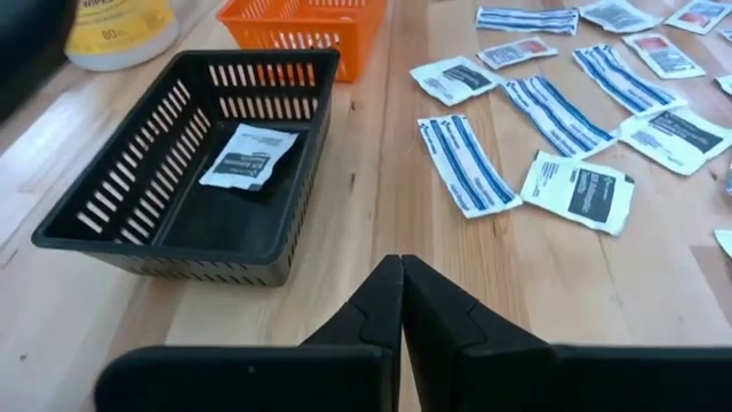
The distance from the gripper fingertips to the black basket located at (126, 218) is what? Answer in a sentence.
The black basket located at (126, 218) is located 16.9 centimeters from the end effector's fingertips.
